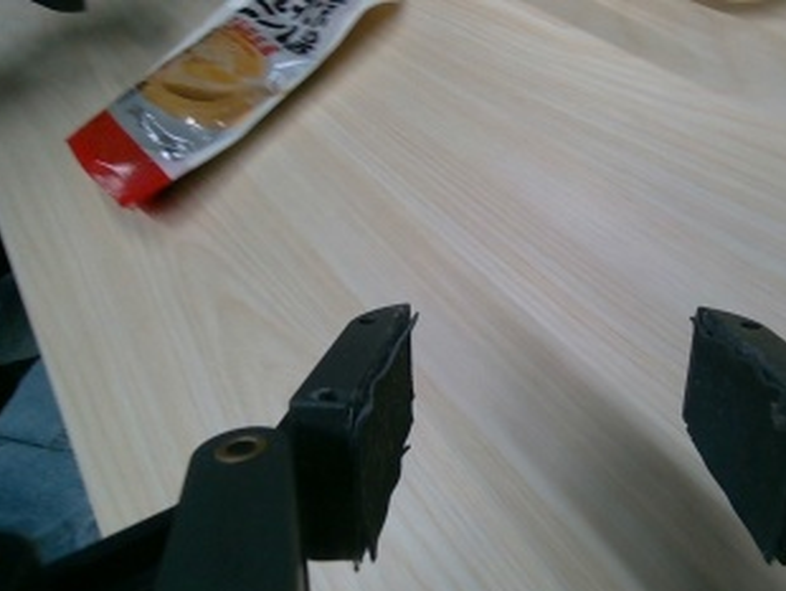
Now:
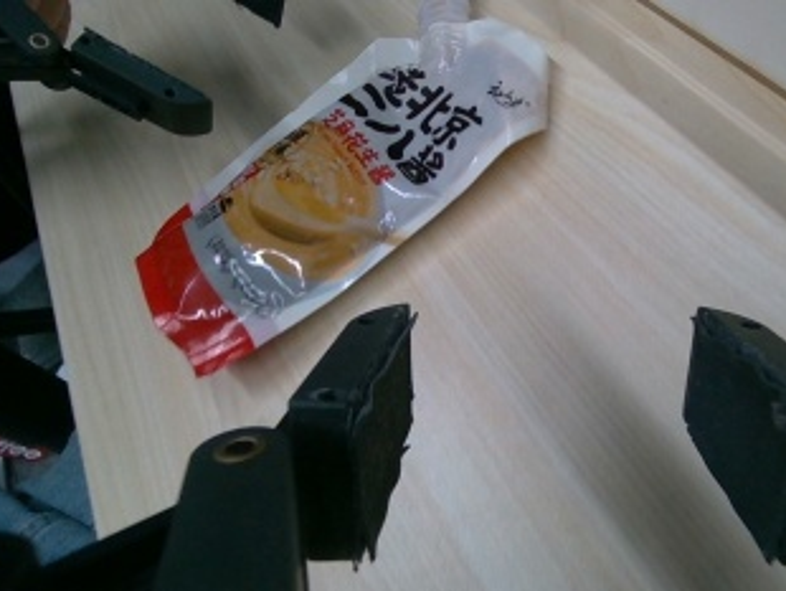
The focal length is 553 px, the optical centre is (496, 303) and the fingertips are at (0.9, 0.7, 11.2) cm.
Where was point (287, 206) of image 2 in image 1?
[193, 78]
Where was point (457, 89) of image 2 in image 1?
out of view
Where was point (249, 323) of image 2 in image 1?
[164, 164]
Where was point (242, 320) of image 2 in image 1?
[158, 163]
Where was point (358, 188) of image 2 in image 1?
[251, 60]
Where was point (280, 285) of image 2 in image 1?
[190, 132]
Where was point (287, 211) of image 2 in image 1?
[193, 81]
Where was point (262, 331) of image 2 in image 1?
[175, 168]
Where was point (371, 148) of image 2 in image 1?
[261, 35]
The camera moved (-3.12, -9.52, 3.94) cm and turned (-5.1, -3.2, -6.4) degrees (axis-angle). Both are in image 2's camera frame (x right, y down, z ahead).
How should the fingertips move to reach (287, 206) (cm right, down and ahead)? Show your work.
In image 1: (193, 78)
Lens distortion: small
Without the rotation = (193, 78) rotated by (5.1, 3.2, 6.4) degrees = (250, -6)
Shift in y = -6 - 206 = -212 px
Pixels from centre = -6 - 303 = -309 px
Depth = (focal length * move down - pixels from centre * move ahead) / shift = (553 * (-9.52) - (-309) * 3.94) / (-212) = (-5264.56 - (-1217.46)) / (-212) = -4047.1 / (-212) = 19.1 cm
Right of the camera = (x - centre x) * depth / focal length = (287 - 496) * 19.1 / 553 = -7.2 cm
Down from the camera = (y - centre y) * depth / focal length = (206 - 303) * 19.1 / 553 = -3.4 cm
Offset = (right, down, depth) - fingertips = (-7.2, -3.4, 19.1) - (0.9, 0.7, 11.2) = (-8.1, -4.1, 7.9) cm
Between the fingers? no
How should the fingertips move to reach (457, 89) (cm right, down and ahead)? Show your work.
In image 1: out of view, so can't triangulate
Depth ~ 20.7 cm
Right of the camera = (x - centre x) * depth / focal length = (457 - 496) * 20.7 / 553 = -1.5 cm
Down from the camera = (y - centre y) * depth / focal length = (89 - 303) * 20.7 / 553 = -8.0 cm
Offset = (right, down, depth) - fingertips = (-1.5, -8.0, 20.7) - (0.9, 0.7, 11.2) = (-2.4, -8.7, 9.5) cm
Between the fingers? no
